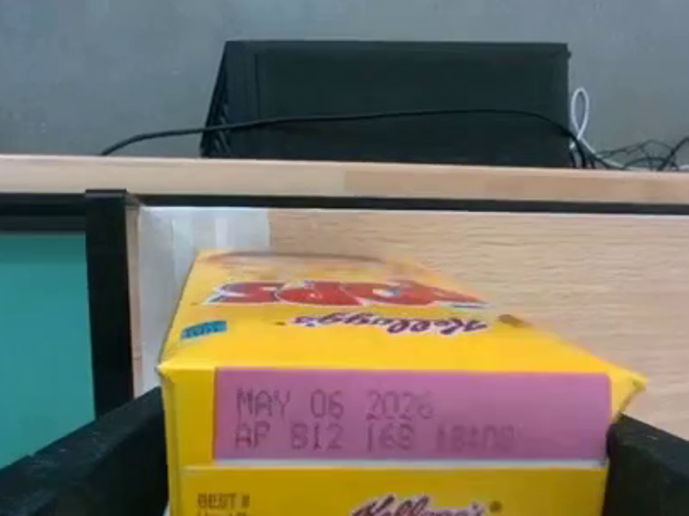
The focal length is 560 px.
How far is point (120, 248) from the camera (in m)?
0.16
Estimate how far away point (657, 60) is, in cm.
117.2
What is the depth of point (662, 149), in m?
1.19
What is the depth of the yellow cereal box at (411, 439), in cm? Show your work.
Physical span ≈ 6.5 cm
Endpoints: (166, 431), (606, 446)
Apparent span = √((606 − 166)² + (446 − 431)²) = 440 px
Distance = focal length × physical span / apparent span = 560 × 6.5 / 440 = 8.3 cm
